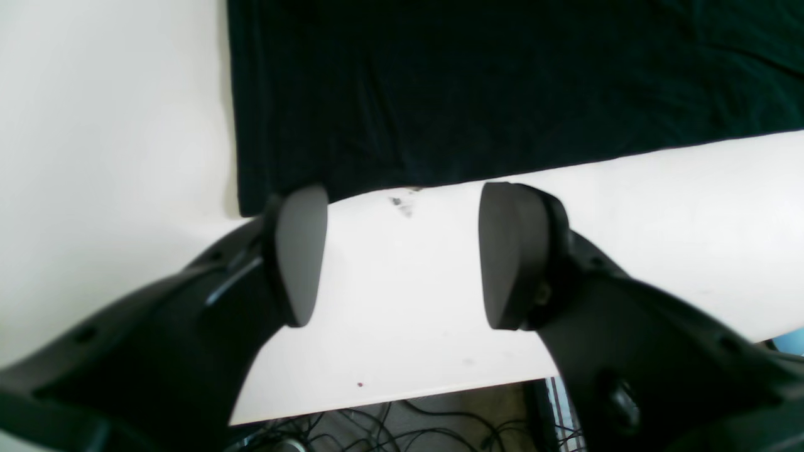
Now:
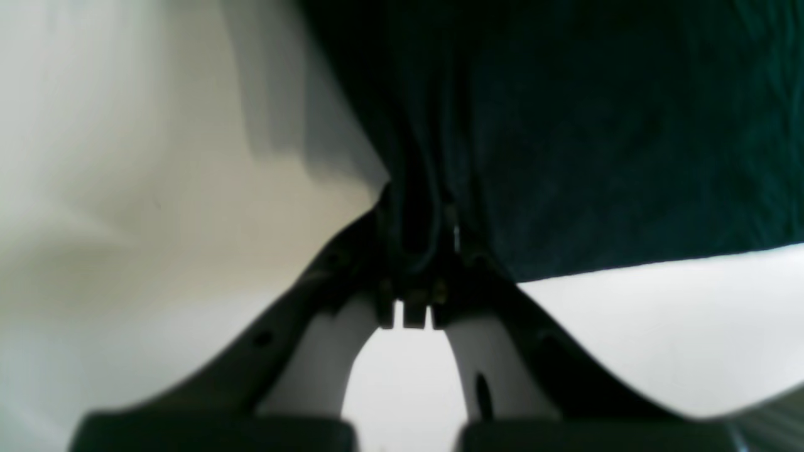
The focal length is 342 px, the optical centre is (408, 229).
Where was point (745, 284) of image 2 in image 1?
[680, 200]
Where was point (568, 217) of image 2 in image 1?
[475, 169]
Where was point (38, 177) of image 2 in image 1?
[145, 201]
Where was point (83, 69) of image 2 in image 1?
[164, 141]
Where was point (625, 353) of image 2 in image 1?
hidden
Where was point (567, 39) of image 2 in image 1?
[445, 48]
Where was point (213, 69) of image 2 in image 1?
[227, 125]
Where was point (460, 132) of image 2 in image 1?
[375, 125]
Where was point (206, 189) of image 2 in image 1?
[228, 193]
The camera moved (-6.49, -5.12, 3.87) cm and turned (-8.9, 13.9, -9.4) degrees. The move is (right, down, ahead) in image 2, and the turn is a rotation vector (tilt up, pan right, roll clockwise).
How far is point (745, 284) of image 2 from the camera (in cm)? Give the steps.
Same point in image 1: (680, 200)
Lens distortion: small
With the camera's turn undone = (680, 200) rotated by (8.9, -13.9, 9.4) degrees = (572, 187)
Shift in x = 572 - 745 = -173 px
Pixels from centre = 572 - 408 = 164 px
Depth = (focal length * move right - pixels from centre * move ahead) / shift = (342 * (-6.49) - 164 * 3.87) / (-173) = (-2219.58 - 634.68) / (-173) = -2854.26 / (-173) = 16.5 cm
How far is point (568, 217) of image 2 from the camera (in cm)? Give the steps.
Same point in image 1: (475, 169)
Lens distortion: small
With the camera's turn undone = (475, 169) rotated by (8.9, -13.9, 9.4) degrees = (406, 119)
Shift in x = 406 - 568 = -162 px
Pixels from centre = 406 - 408 = -2 px
Depth = (focal length * move right - pixels from centre * move ahead) / shift = (342 * (-6.49) - (-2) * 3.87) / (-162) = (-2219.58 - (-7.74)) / (-162) = -2211.84 / (-162) = 13.7 cm
